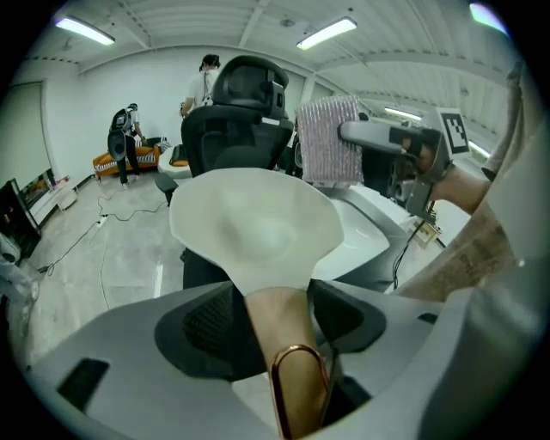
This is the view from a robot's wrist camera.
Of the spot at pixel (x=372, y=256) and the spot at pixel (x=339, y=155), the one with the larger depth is the spot at pixel (x=372, y=256).
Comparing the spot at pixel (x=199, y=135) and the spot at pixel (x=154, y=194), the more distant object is the spot at pixel (x=154, y=194).
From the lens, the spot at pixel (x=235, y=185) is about 313 millimetres away.
